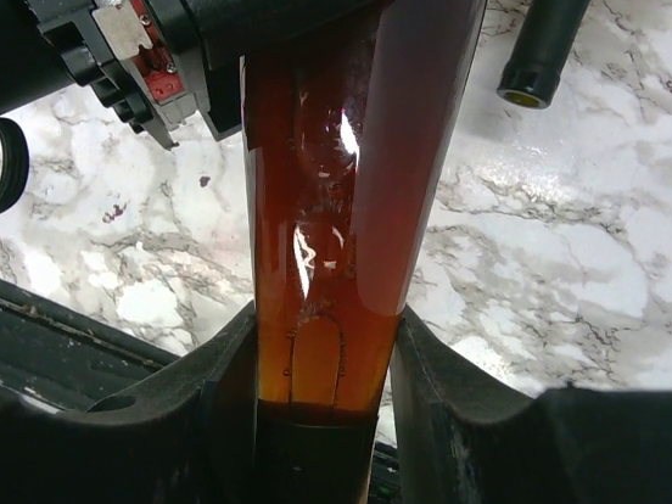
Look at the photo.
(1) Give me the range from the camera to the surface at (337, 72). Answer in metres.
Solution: 0.099 m
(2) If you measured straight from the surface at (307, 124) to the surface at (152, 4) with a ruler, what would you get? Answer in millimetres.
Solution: 41 mm
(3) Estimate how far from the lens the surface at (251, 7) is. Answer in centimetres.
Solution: 7.2 cm
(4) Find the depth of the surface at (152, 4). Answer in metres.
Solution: 0.068 m
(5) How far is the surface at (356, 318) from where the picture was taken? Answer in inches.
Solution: 4.6 in
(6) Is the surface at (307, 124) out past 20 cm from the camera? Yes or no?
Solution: no
